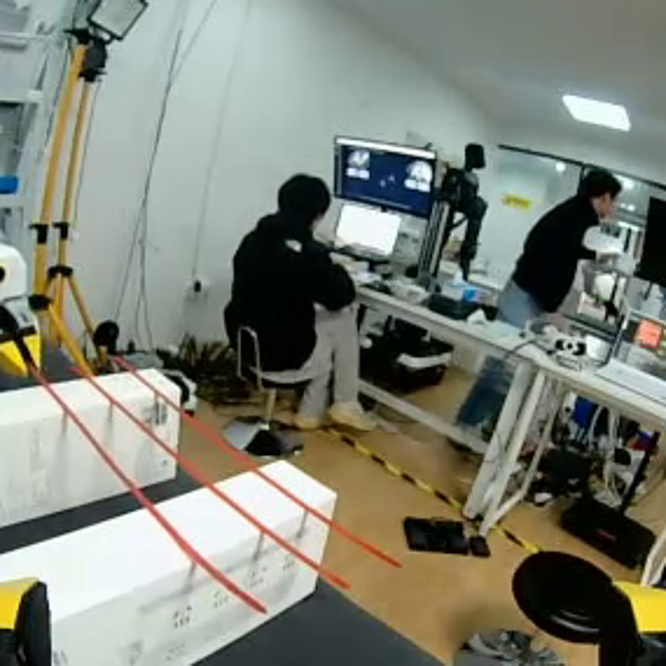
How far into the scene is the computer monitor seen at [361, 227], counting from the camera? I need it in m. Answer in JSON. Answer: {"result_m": 2.587}
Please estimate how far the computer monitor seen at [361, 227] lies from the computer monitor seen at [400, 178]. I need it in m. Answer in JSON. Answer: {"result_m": 0.373}
